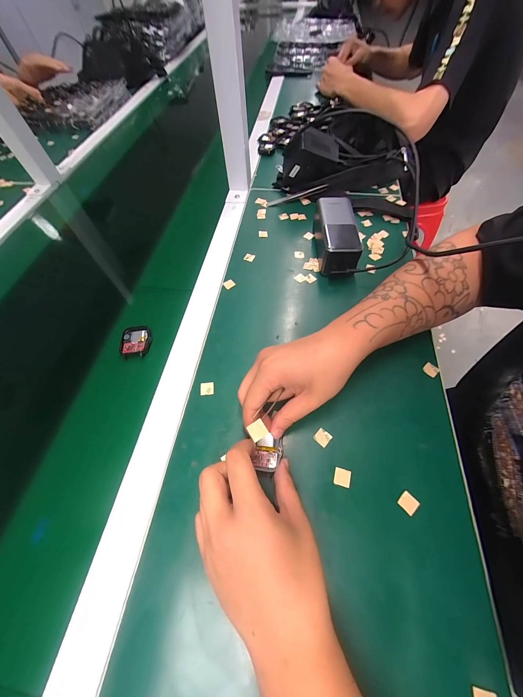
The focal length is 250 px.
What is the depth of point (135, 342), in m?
0.337
